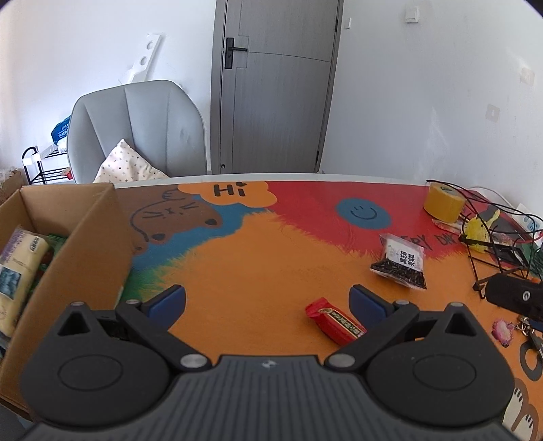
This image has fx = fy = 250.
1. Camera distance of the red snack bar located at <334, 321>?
20cm.
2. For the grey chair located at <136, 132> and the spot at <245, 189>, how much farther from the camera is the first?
31cm.
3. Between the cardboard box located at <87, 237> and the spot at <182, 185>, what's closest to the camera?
The cardboard box located at <87, 237>.
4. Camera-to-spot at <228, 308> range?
23cm.
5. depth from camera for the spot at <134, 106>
69cm.
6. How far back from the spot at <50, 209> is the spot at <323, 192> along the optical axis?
23cm.
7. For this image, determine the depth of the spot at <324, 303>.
23cm.
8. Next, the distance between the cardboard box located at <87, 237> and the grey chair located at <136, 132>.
72cm.
